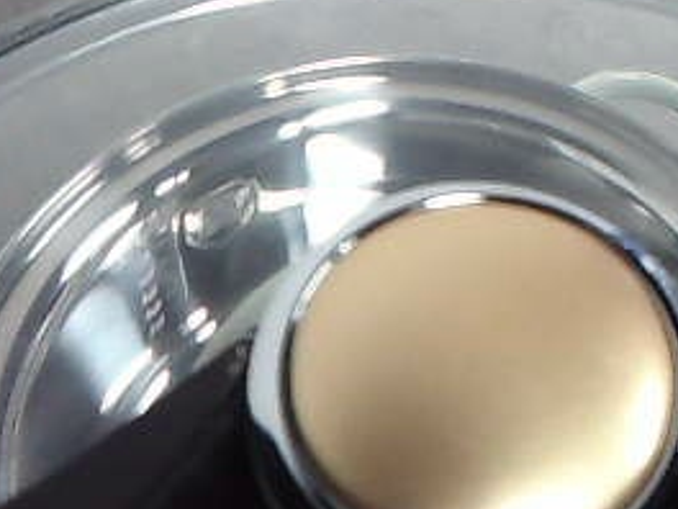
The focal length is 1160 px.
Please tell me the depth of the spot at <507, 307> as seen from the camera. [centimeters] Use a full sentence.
The spot at <507, 307> has a depth from the camera of 10.9 centimeters.
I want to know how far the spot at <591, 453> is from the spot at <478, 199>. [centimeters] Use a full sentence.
From the spot at <591, 453> to the spot at <478, 199> it is 2.8 centimeters.
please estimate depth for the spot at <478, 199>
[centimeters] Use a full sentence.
The distance between the lens and the spot at <478, 199> is 11.6 centimeters.
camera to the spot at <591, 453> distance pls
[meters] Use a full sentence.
The spot at <591, 453> sits 0.100 meters from the camera.
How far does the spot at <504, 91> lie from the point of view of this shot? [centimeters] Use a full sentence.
The distance between the lens and the spot at <504, 91> is 20.1 centimeters.
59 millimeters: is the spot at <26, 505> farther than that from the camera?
yes
